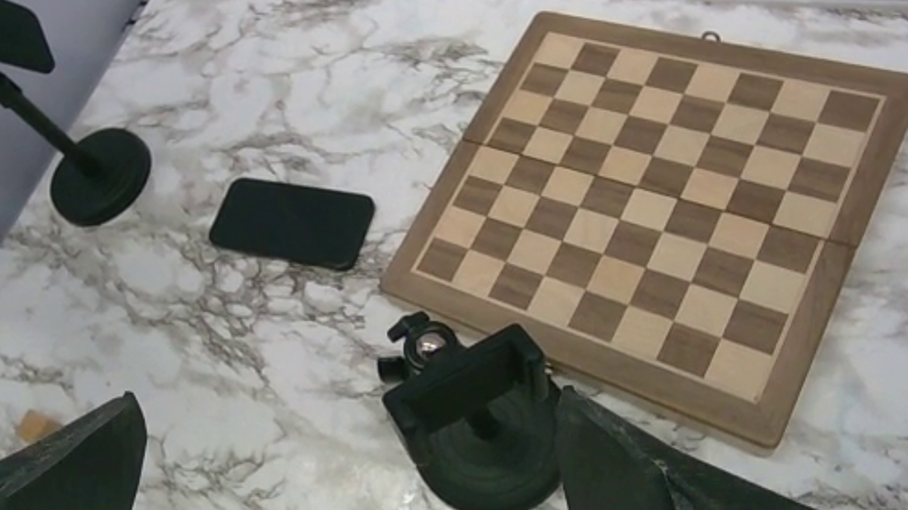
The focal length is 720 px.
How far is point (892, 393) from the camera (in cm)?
43.6
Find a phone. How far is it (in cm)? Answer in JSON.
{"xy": [268, 221], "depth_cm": 63.9}
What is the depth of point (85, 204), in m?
0.714
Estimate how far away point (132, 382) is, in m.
0.620
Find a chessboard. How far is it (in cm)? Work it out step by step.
Position in the image: (652, 199)
Edges: (476, 116), (848, 267)
Size in the image = sqrt((848 - 476)^2 + (267 - 116)^2) = 401 px
True size ≈ 28.8 cm
Depth = focal length * true size / size in the image = 720 * 28.8 / 401 = 51.7 cm
